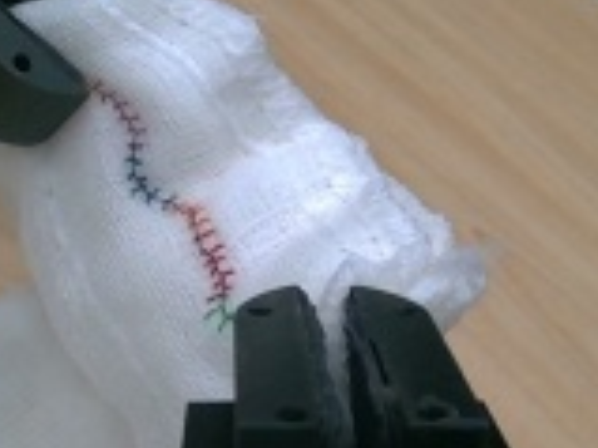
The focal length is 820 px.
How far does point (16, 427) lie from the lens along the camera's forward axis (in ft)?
0.65

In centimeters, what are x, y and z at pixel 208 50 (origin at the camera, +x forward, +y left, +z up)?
(12.1, 1.3, 2.5)

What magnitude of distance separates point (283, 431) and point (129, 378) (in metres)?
0.05

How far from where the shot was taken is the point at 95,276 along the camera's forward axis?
0.12 metres

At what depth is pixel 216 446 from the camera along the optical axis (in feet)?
0.26

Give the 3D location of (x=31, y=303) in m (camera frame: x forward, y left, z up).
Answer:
(0.224, 0.075, -0.022)

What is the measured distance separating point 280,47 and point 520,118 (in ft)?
0.33

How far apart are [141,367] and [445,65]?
10.55 inches

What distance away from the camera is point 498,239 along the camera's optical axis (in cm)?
28.5

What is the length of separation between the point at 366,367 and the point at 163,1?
0.07 m

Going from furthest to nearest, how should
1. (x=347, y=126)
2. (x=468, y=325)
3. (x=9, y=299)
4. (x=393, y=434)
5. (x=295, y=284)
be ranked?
1. (x=347, y=126)
2. (x=468, y=325)
3. (x=9, y=299)
4. (x=295, y=284)
5. (x=393, y=434)

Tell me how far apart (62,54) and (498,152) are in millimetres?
219

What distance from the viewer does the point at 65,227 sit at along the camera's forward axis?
0.419 ft

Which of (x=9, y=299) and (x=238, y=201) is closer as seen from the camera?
(x=238, y=201)

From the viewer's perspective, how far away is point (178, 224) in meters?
0.12

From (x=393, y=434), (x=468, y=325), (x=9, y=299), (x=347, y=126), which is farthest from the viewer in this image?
(x=347, y=126)

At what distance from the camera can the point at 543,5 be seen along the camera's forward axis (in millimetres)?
404

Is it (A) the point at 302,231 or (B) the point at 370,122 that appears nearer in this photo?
(A) the point at 302,231

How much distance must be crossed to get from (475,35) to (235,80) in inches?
10.73

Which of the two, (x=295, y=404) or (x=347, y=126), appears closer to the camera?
(x=295, y=404)

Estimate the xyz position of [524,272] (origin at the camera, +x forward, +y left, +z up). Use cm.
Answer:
(27.6, -7.5, -1.7)

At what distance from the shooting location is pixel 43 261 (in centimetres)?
13.2

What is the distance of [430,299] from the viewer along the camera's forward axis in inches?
4.09
